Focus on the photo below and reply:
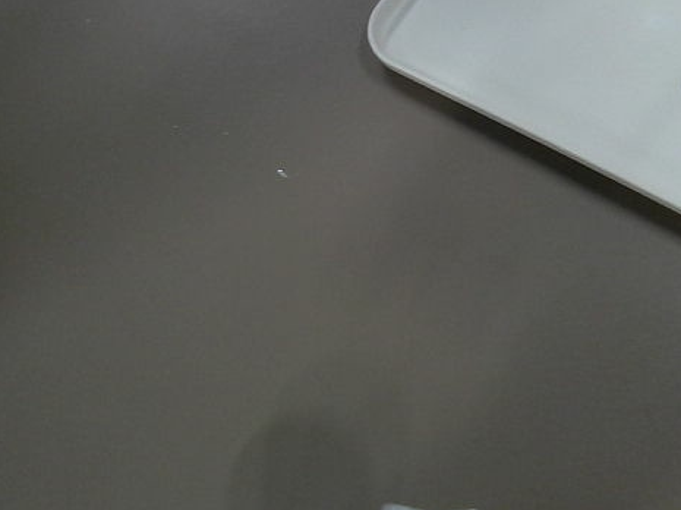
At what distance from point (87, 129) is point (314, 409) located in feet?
0.814

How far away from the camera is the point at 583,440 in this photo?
32.6cm

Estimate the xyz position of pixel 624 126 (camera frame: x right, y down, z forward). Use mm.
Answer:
(159, -72, 369)

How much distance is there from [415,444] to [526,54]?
23.4 cm

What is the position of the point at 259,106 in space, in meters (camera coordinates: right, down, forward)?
(-0.052, -0.096, 0.433)

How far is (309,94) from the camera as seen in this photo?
1.403 feet

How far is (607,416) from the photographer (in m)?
0.327

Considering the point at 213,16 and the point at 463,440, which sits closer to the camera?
the point at 463,440

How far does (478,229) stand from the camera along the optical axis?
0.372 m

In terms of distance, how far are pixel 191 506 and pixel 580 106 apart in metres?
0.304

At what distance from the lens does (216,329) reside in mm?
391

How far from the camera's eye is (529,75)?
392 mm

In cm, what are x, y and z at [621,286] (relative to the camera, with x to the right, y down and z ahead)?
(14.5, 1.6, 34.4)

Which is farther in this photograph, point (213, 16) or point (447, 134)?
point (213, 16)

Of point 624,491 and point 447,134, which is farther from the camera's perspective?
point 447,134

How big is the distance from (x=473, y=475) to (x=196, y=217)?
217 mm

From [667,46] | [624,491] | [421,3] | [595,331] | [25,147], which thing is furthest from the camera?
[25,147]

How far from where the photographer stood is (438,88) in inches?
15.87

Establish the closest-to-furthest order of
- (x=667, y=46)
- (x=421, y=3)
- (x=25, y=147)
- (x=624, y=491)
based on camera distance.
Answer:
(x=624, y=491) < (x=667, y=46) < (x=421, y=3) < (x=25, y=147)

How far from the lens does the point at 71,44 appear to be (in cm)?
49.0

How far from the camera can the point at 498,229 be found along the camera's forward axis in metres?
0.370

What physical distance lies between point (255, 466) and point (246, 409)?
30 mm

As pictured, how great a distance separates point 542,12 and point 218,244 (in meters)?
0.243
